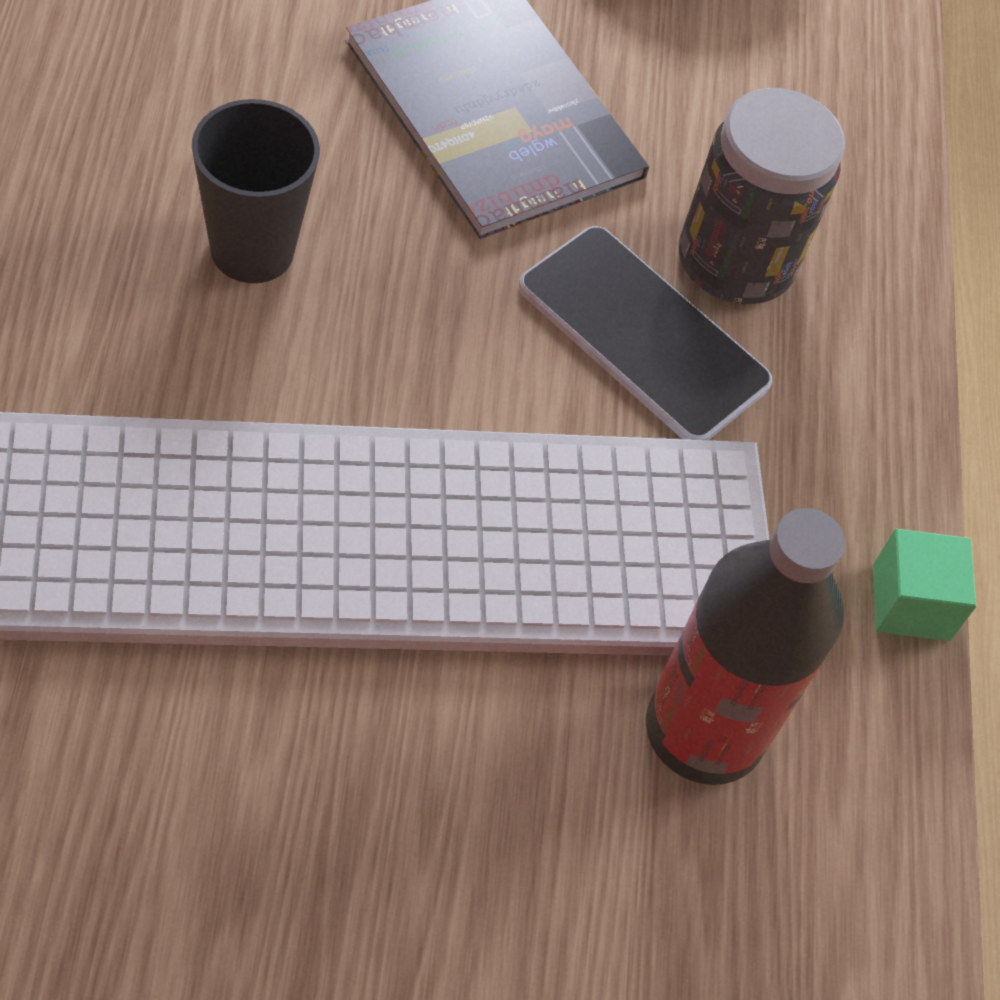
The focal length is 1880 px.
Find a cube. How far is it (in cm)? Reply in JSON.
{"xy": [923, 585], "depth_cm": 98.8}
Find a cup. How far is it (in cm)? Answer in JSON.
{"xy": [254, 163], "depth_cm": 106.9}
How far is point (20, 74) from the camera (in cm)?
114.0
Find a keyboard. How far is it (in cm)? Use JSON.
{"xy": [362, 534], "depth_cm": 98.7}
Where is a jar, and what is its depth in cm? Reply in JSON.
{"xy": [761, 195], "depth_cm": 103.8}
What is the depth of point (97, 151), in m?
1.12
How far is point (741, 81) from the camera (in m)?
1.22
